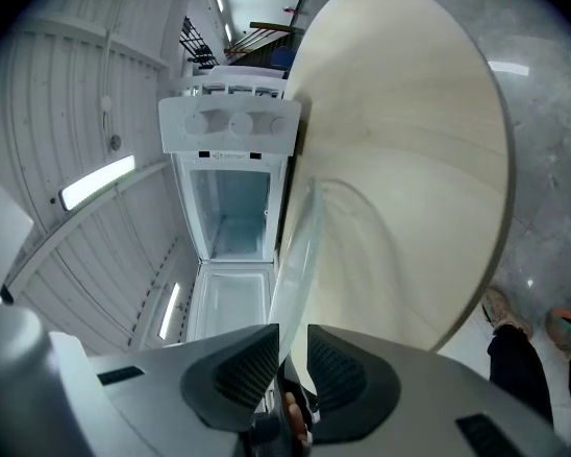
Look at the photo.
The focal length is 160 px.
Query: please estimate depth for point x=322, y=266
Report lengths in centimetres. Round it.
Result: 18 centimetres
Query: Please identify which of point x=201, y=282 and point x=259, y=256 is nearest the camera.
Result: point x=201, y=282
Query: What distance separates point x=378, y=311 from the camera, in centimetres? Round it.
Result: 8 centimetres
Query: Depth reading at point x=253, y=233, in centimetres? Round it.
Result: 61 centimetres
Query: How far off is point x=411, y=177 from whoever took this picture, in centimetres? Round it.
Result: 7 centimetres
Query: So how far away from us is point x=336, y=159 in this picture, in centimetres? Round it.
Result: 16 centimetres
Query: Find the distance between point x=322, y=266 and point x=411, y=177. Report lengths in centimetres. Round it.
Result: 13 centimetres
